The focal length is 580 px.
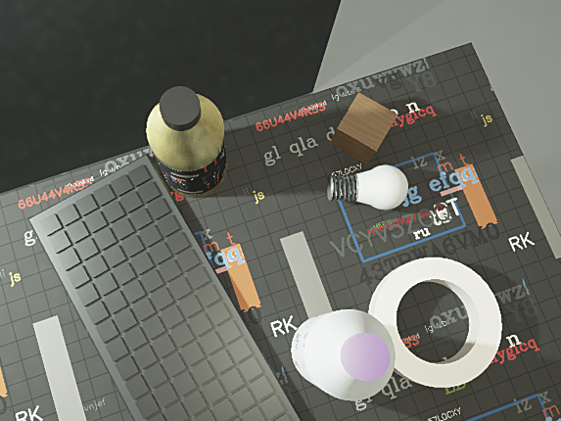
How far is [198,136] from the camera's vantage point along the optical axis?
17.42 inches

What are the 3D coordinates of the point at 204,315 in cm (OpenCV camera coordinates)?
(-7.0, 9.6, 52.7)

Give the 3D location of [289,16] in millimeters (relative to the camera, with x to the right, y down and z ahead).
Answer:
(14, -320, 961)

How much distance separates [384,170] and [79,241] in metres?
0.293

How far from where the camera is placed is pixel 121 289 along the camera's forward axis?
0.529 metres

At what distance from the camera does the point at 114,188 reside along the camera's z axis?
1.800 feet

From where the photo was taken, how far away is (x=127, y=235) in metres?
0.538

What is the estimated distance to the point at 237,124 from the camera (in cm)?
58.6

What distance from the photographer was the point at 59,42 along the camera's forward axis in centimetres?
79.1

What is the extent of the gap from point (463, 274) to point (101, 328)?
1.101 ft

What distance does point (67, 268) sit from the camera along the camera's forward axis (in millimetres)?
526

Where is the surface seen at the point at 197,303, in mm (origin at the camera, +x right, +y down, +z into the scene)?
(-77, 85, 529)

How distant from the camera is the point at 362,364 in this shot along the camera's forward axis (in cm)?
37.4

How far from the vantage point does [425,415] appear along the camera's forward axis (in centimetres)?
54.0
